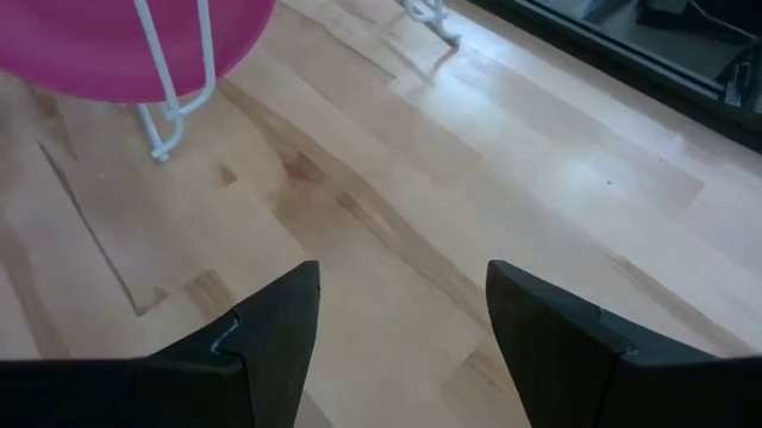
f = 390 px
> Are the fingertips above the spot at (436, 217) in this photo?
no
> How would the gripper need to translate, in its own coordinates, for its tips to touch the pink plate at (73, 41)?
186 mm left / 70 mm up / 144 mm forward
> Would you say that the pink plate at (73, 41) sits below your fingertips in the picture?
no
